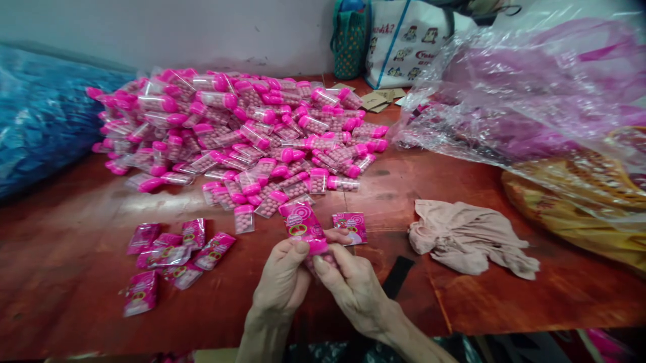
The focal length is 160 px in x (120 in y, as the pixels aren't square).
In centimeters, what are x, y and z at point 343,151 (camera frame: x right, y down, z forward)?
(3.6, -8.4, 34.6)

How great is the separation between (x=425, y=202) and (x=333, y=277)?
25.6 cm

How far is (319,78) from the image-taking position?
58.1cm

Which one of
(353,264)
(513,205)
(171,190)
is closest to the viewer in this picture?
(353,264)

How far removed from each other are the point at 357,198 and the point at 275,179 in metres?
0.195

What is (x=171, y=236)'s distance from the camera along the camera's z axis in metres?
0.298

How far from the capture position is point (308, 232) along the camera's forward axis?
183 mm

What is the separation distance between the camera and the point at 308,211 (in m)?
0.192

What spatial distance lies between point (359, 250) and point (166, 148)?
0.494 m

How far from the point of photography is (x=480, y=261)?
9.59 inches

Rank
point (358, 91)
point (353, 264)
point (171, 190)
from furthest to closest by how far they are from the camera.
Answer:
point (358, 91), point (171, 190), point (353, 264)

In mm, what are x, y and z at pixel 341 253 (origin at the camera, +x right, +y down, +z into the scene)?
(17, 109, 178)

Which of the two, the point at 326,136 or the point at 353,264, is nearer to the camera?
the point at 353,264

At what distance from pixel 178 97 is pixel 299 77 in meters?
0.428

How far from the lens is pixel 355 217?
0.302 meters

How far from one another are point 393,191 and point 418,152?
0.154 metres

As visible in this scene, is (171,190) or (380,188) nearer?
(380,188)

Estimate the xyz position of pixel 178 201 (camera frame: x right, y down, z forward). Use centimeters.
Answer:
(-32.9, 6.3, 35.2)

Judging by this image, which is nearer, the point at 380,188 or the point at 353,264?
the point at 353,264

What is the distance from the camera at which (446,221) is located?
285 mm

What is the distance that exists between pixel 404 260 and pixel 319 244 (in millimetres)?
192

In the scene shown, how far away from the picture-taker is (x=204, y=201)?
1.135 feet

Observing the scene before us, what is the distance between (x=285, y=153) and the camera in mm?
332
